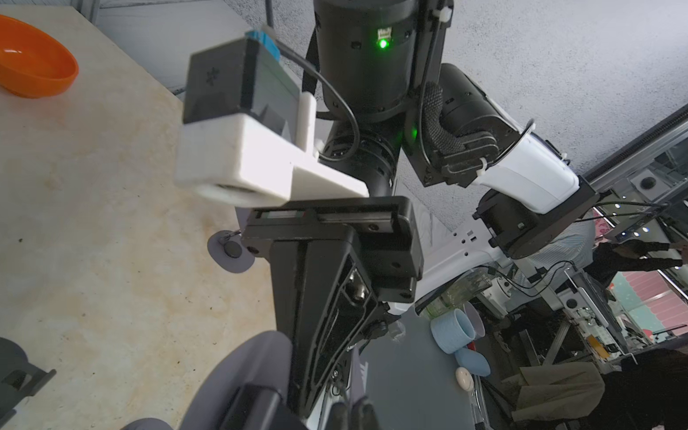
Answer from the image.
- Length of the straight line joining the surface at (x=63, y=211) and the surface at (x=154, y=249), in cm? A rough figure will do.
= 11
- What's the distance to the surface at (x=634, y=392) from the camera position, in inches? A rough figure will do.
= 49
